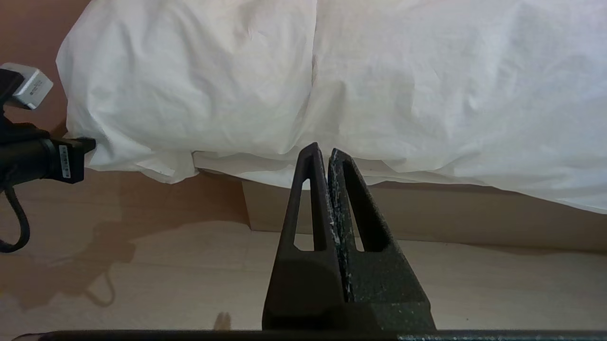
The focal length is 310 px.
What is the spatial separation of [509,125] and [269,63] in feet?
1.237

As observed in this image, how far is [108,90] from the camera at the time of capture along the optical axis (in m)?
0.426

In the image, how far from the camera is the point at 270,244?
879 mm

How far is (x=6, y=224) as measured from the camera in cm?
93.5

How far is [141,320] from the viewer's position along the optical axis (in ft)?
2.403

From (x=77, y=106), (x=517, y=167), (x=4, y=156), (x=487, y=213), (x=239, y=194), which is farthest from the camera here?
(x=239, y=194)

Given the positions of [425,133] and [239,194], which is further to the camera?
[239,194]

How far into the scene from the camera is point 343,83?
1.486ft

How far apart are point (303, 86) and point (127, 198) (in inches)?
32.18

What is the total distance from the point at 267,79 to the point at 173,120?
0.156 metres

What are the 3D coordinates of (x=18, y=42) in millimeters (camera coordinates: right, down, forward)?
(-1022, -456, 1068)

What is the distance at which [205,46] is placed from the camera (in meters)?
0.447

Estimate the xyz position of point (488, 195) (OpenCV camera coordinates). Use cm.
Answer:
(44.3, 6.1, 73.7)

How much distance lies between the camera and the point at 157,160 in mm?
528

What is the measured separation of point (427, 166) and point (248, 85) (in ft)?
1.016

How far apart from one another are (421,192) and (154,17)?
65.2 cm

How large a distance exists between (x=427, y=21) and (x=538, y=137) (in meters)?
0.246

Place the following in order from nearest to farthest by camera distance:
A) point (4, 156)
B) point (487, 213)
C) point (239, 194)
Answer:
point (4, 156), point (487, 213), point (239, 194)

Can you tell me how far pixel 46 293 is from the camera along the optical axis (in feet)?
2.567

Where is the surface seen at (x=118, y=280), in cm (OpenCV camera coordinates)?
(-50.4, 29.3, 80.5)

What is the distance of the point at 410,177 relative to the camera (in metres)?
0.589

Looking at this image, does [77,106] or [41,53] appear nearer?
[77,106]

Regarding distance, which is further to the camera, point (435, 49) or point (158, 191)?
point (158, 191)
